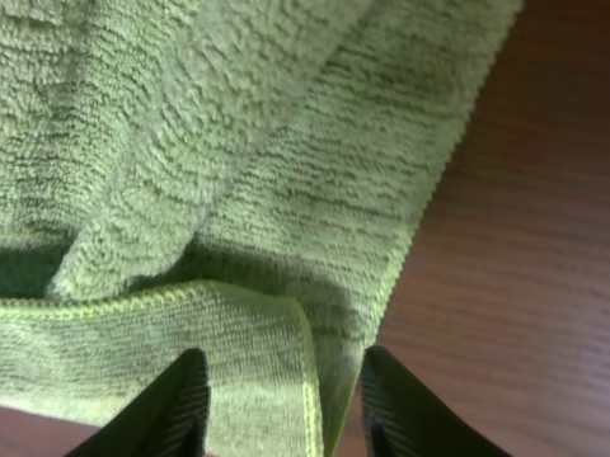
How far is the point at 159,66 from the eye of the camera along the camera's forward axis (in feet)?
0.32

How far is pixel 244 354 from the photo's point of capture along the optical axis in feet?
0.41

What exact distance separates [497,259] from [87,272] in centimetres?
11.7

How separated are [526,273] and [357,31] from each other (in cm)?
8.5

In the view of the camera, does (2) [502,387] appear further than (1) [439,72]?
Yes

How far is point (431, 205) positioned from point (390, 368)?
5.3 centimetres

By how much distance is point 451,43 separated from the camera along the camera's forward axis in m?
0.10

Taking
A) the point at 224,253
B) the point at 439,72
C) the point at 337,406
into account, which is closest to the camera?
the point at 439,72

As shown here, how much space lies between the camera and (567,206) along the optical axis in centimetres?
11.6

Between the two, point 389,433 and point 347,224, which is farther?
point 347,224

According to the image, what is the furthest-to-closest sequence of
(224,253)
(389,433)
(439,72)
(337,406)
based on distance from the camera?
1. (337,406)
2. (224,253)
3. (439,72)
4. (389,433)

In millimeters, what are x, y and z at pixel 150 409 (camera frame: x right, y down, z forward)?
(-24, 29, 63)

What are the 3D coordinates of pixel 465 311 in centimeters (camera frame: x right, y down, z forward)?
(5.1, 2.6, 13.3)

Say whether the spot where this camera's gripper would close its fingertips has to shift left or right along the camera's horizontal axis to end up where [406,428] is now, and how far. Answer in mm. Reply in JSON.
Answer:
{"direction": "right", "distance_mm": 22}

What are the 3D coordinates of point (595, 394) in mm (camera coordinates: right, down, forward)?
(99, 57, 147)

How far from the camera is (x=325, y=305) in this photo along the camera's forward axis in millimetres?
127

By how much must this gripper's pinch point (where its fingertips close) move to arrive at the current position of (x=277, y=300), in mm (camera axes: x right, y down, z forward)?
(-2, -13, 29)

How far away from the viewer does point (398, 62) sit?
0.10 m

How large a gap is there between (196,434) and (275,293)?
0.05 metres

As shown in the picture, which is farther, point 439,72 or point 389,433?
point 439,72

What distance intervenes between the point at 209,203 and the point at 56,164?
47 millimetres

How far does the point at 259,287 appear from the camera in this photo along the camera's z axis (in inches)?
4.93

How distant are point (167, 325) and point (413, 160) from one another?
0.278ft

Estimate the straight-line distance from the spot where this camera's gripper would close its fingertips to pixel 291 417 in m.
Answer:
0.05

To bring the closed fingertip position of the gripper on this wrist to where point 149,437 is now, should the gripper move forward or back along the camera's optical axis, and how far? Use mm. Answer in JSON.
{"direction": "back", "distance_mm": 38}

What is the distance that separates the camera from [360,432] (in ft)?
0.54

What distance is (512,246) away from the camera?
0.12m
